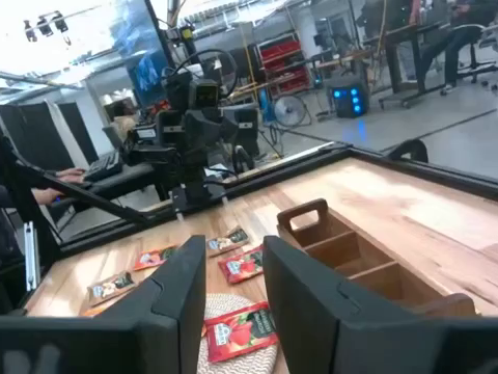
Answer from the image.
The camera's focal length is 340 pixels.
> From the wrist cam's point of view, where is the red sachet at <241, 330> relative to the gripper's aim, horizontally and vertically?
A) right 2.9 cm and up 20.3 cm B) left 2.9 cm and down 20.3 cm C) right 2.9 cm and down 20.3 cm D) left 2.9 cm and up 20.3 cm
C
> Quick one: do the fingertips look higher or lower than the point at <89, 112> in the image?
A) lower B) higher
A
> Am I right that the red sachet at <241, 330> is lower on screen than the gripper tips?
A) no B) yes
B
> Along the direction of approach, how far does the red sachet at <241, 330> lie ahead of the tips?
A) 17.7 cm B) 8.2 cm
A
